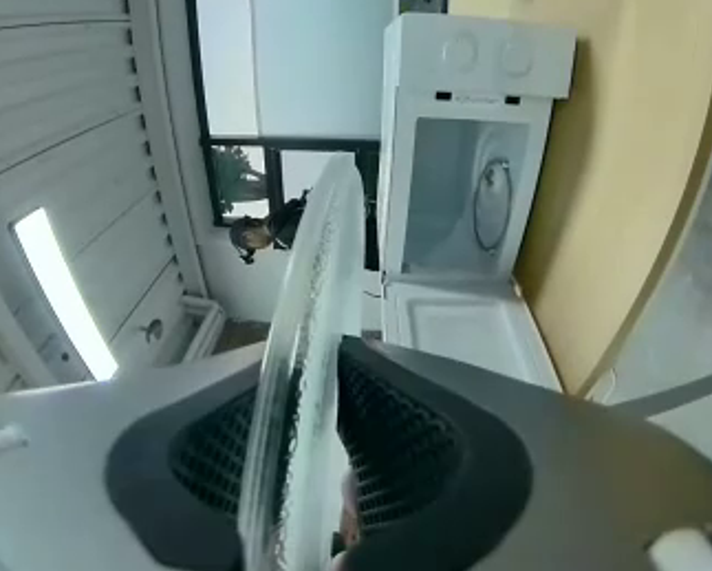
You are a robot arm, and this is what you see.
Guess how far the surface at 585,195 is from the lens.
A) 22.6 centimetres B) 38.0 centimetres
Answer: B) 38.0 centimetres
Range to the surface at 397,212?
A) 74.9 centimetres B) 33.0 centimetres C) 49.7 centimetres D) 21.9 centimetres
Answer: C) 49.7 centimetres
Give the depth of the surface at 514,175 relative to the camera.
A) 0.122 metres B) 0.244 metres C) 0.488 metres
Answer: C) 0.488 metres
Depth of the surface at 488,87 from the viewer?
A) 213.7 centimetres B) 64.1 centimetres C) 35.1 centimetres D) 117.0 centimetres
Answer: C) 35.1 centimetres
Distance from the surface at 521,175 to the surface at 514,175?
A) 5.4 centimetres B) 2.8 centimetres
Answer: B) 2.8 centimetres
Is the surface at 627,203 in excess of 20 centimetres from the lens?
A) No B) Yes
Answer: B) Yes
